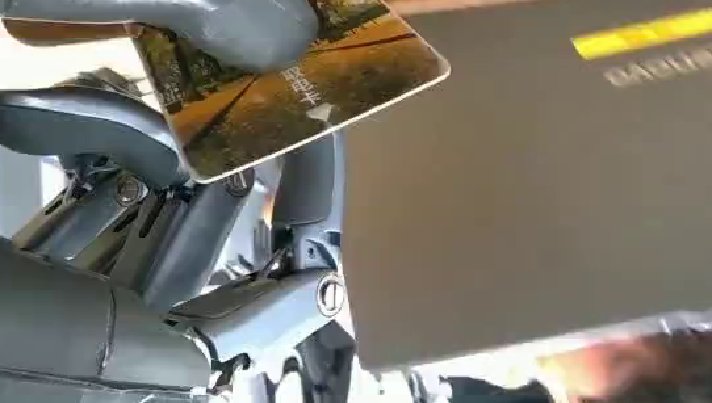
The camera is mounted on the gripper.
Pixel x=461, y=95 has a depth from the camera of 29.5 cm.
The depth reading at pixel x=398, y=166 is 28.0 cm.
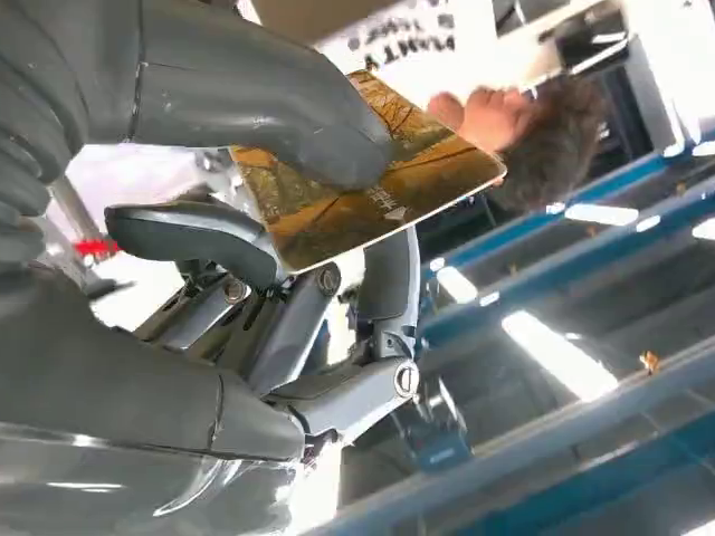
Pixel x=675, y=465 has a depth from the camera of 198.9 cm.
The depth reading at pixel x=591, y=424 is 225.7 cm.
